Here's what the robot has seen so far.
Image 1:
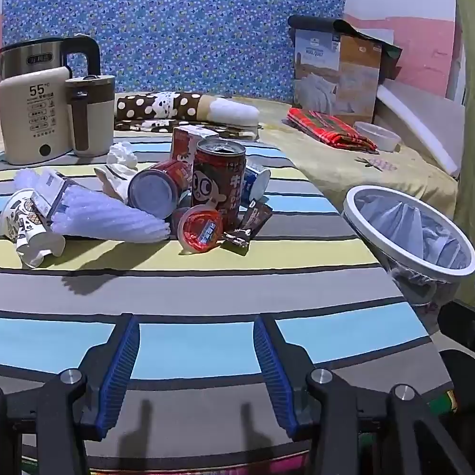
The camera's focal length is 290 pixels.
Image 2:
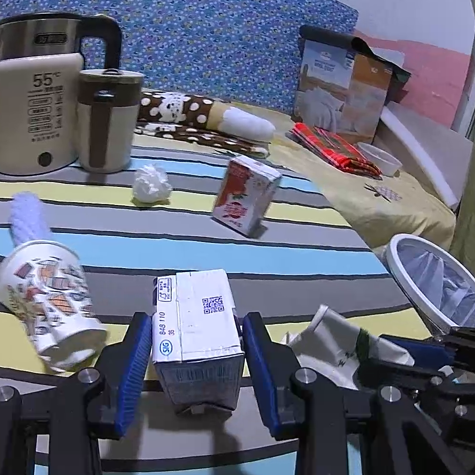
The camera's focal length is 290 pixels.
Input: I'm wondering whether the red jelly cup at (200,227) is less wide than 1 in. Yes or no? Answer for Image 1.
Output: No.
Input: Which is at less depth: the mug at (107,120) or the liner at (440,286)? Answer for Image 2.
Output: The mug.
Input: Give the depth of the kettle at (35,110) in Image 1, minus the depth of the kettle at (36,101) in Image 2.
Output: 4.0 in.
